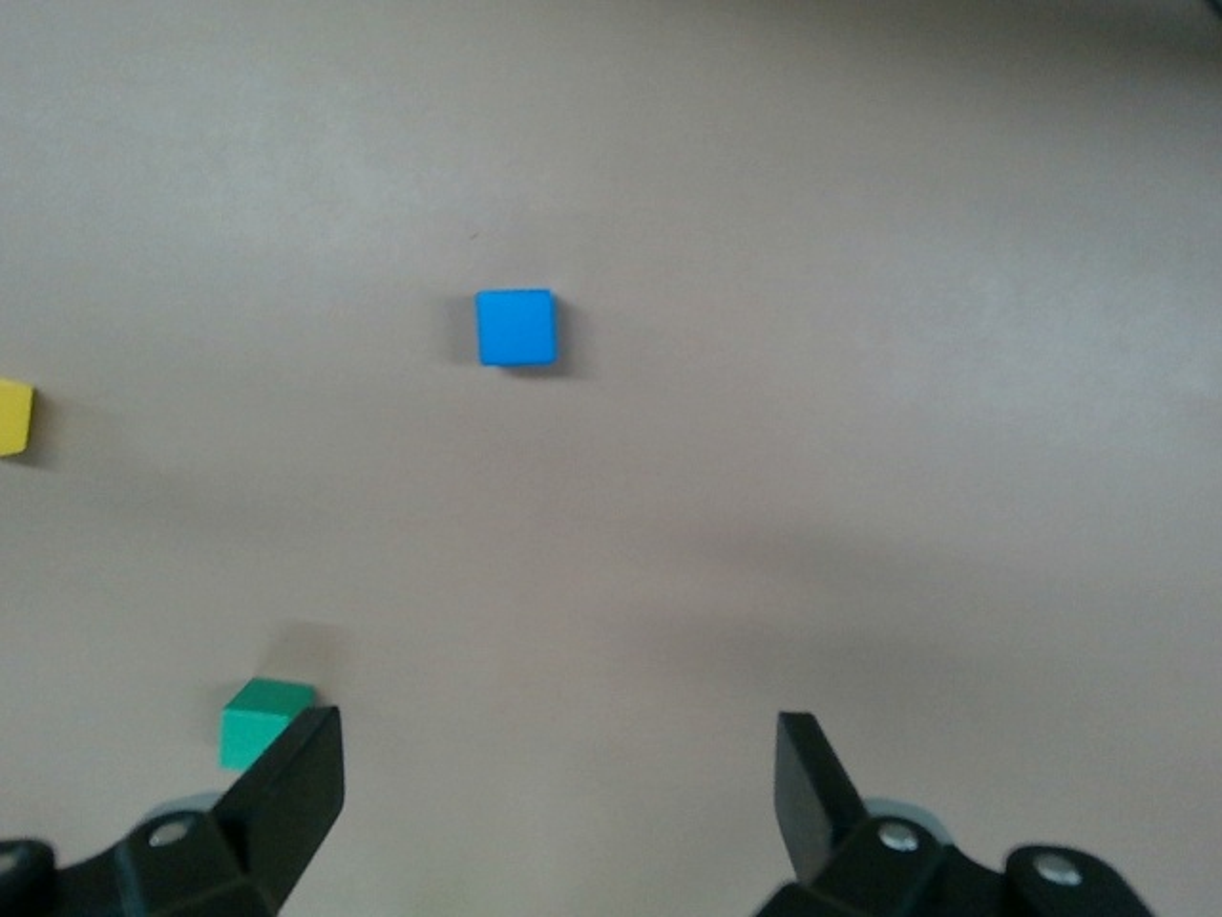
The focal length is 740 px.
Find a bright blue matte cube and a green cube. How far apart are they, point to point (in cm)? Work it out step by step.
Bright blue matte cube: pixel (516, 319), depth ≈ 49.1 cm
Green cube: pixel (264, 705), depth ≈ 53.9 cm
Difference across the image ≈ 33.4 cm
Depth difference = 53.9 - 49.1 = 4.8 cm
Distance = √(difference across the image² + depth difference²) = √(33.4² + 4.8²) = 33.7 cm
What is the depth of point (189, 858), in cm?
10.2
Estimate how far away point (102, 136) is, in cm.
50.4
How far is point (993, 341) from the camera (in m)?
0.56
